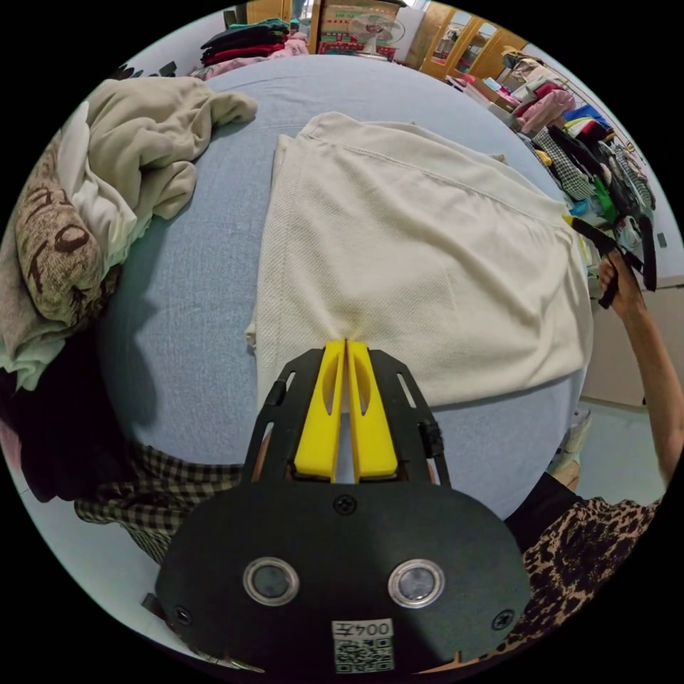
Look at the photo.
The spot at pixel [439, 240] is how far from the camera in cm? Answer in a sentence.
Answer: As far as I can tell, the spot at pixel [439, 240] is 18.7 centimetres from the camera.
Estimate the camera's range to the spot at pixel [449, 307]. Give it in cm. Answer in a sentence.
Answer: The spot at pixel [449, 307] sits 18.6 centimetres from the camera.
Find the blue-sheeted bed. Give the pixel, then the depth in cm.
Answer: [192, 285], 17.7 centimetres
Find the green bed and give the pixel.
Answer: I can't spot any green bed.
